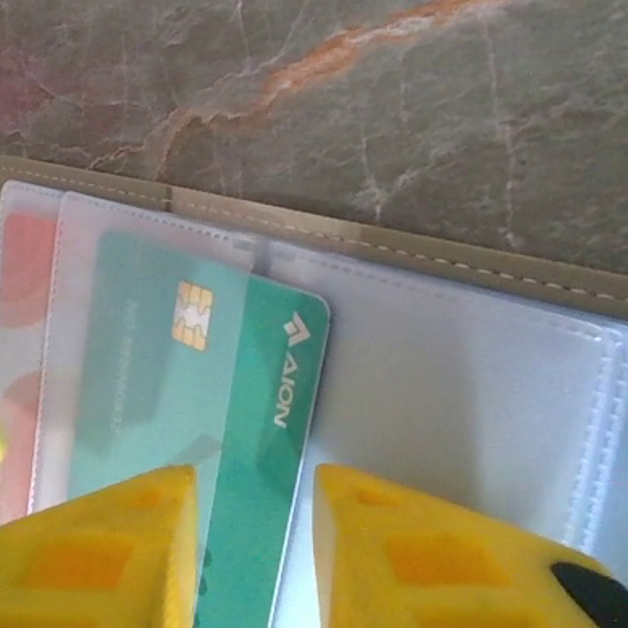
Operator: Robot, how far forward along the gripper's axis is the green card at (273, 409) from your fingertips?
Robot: Approximately 1.5 centimeters
